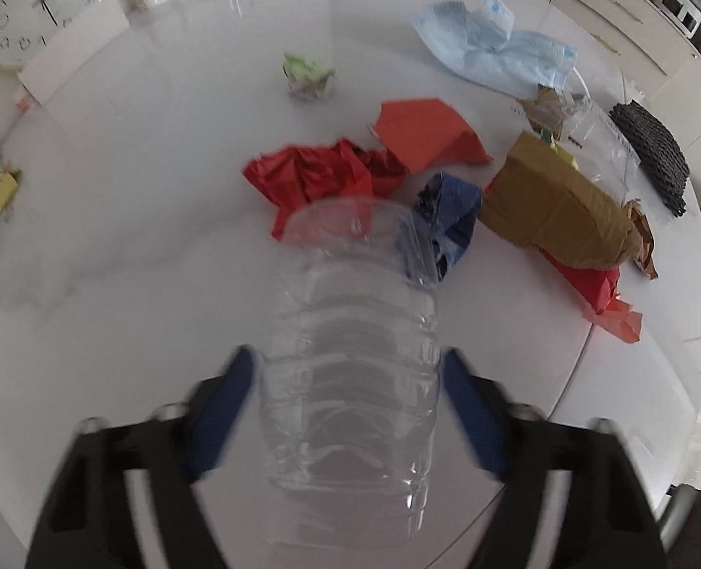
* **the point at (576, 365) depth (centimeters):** 13.4
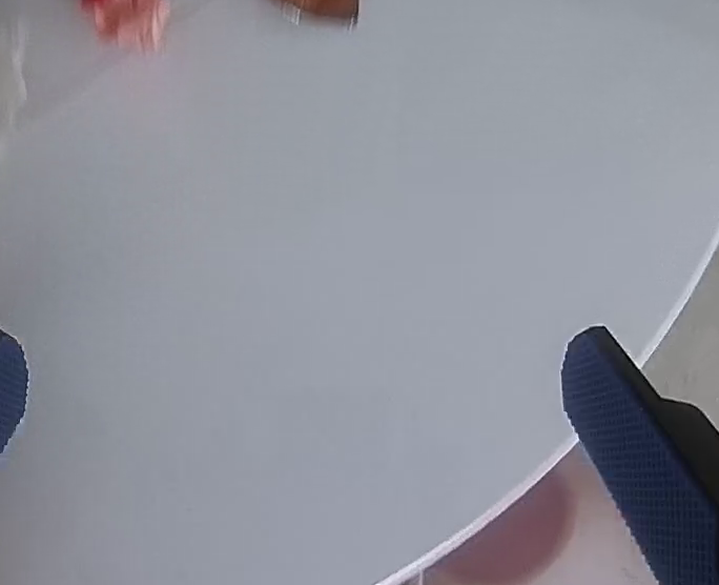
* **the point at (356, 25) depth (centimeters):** 25.7
